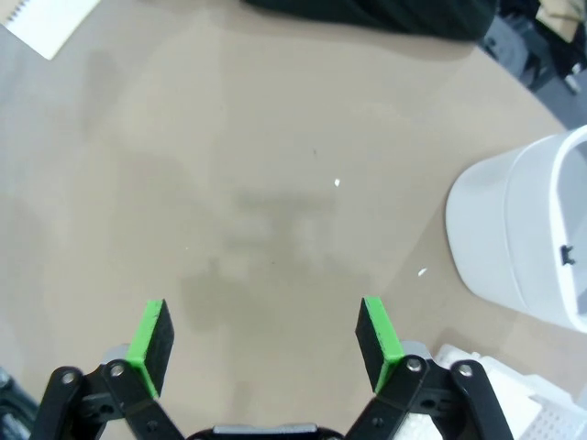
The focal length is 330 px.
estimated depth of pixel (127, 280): 0.26 m.
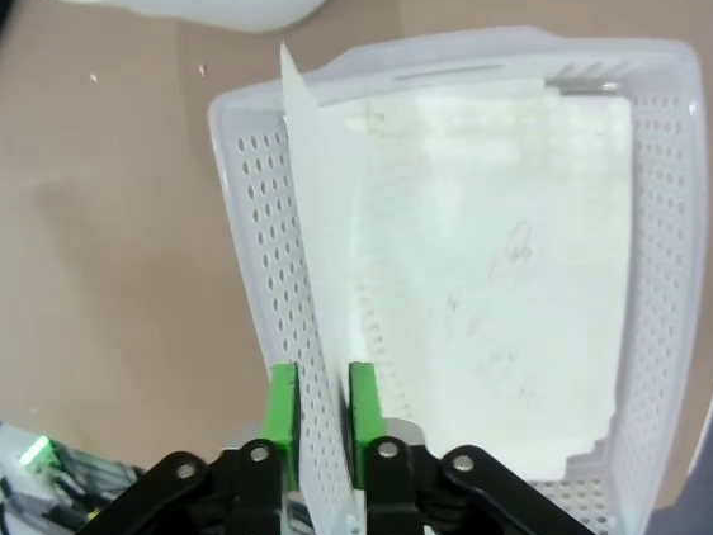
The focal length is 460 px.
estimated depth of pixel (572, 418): 0.27 m.
